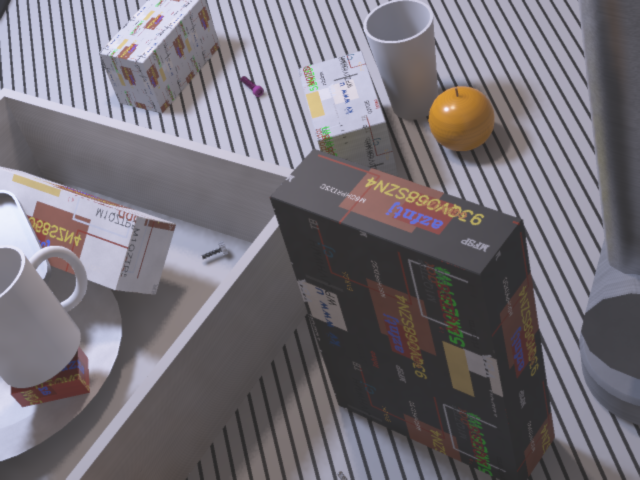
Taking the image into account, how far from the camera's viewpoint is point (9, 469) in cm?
122.1

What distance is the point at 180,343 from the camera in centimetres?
112.4

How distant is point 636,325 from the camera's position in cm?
103.9

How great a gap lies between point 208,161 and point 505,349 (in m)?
0.419

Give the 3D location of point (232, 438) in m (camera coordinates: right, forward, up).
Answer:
(-0.077, 1.197, -0.176)

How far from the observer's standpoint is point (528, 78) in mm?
1446

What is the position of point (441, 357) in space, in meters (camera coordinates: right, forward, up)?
(0.092, 1.025, -0.089)

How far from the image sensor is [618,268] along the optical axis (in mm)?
1039

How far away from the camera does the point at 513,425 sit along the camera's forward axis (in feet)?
3.426

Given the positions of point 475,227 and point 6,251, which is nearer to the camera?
point 475,227

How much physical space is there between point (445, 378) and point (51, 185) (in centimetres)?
47.9

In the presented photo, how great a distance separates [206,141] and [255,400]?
14.68 inches

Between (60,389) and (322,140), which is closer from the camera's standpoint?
(60,389)

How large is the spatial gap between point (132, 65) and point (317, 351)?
43.9cm

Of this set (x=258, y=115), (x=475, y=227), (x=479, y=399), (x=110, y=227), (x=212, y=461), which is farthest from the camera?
(x=258, y=115)

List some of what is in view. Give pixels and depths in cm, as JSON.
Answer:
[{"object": "cup", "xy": [405, 57], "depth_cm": 136.8}, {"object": "mug", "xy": [35, 317], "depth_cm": 116.3}]

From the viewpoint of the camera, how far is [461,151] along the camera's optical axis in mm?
1390

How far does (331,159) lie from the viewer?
1.026 metres
